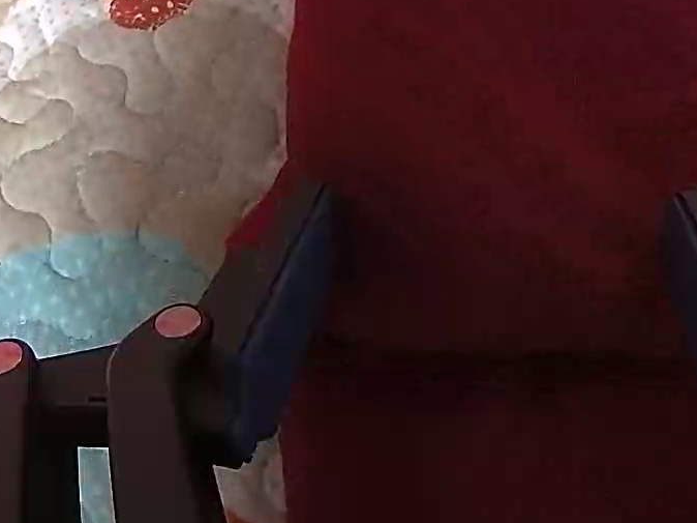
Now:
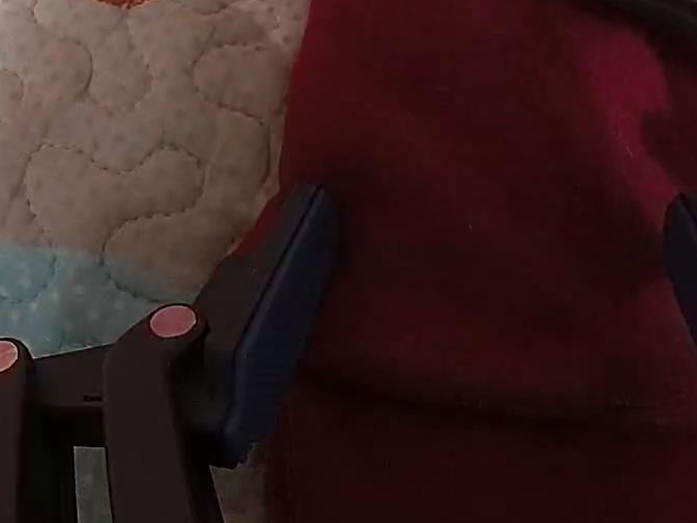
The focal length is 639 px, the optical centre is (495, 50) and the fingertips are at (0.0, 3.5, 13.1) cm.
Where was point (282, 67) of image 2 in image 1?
[285, 58]
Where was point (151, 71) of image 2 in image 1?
[175, 78]
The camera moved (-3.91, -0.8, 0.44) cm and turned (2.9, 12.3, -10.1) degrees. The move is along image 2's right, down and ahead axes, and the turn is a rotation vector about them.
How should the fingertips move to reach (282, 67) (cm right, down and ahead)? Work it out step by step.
Match in image 1: (285, 58)
Lens distortion: small
Without the rotation = (285, 58) rotated by (-2.9, -12.3, 10.1) degrees = (118, 39)
Shift in x = 118 - 282 = -164 px
Pixels from centre = 118 - 495 = -377 px
Depth = (focal length * move right - pixels from centre * move ahead) / shift = (639 * (-3.91) - (-377) * 0.44) / (-164) = (-2498.49 - (-165.88)) / (-164) = -2332.61 / (-164) = 14.2 cm
Right of the camera ~ -4.9 cm
Down from the camera ~ 0.4 cm
From the fingertips = (right, down, depth) - fingertips = (-4.9, 0.4, 14.2) - (0.0, 3.5, 13.1) = (-4.9, -3.1, 1.1) cm
Is that point where the fingertips would close? no
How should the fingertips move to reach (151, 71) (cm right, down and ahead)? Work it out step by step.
Match in image 1: (175, 78)
Lens distortion: noticeable, but triangulation still works here
Without the rotation = (175, 78) rotated by (-2.9, -12.3, 10.1) degrees = (-24, 39)
Shift in x = -24 - 151 = -175 px
Pixels from centre = -24 - 495 = -519 px
Depth = (focal length * move right - pixels from centre * move ahead) / shift = (639 * (-3.91) - (-519) * 0.44) / (-175) = (-2498.49 - (-228.36)) / (-175) = -2270.13 / (-175) = 13.0 cm
Right of the camera ~ -7.8 cm
Down from the camera ~ 0.5 cm
From the fingertips = (right, down, depth) - fingertips = (-7.8, 0.5, 13.0) - (0.0, 3.5, 13.1) = (-7.8, -3.0, -0.1) cm
Is that point where the fingertips would close? no
